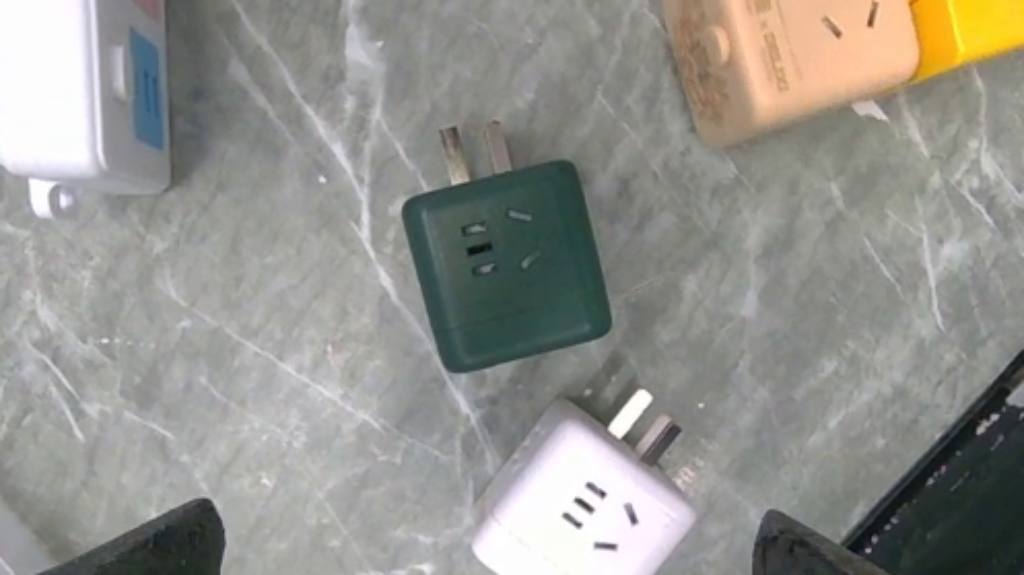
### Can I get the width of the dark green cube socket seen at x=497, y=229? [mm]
Roughly 56 mm

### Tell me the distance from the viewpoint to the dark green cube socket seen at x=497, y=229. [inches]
Roughly 10.8 in

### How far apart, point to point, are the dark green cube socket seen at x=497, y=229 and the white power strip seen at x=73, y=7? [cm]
Roughly 13.2 cm

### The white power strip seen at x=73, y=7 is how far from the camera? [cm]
Roughly 24.0 cm

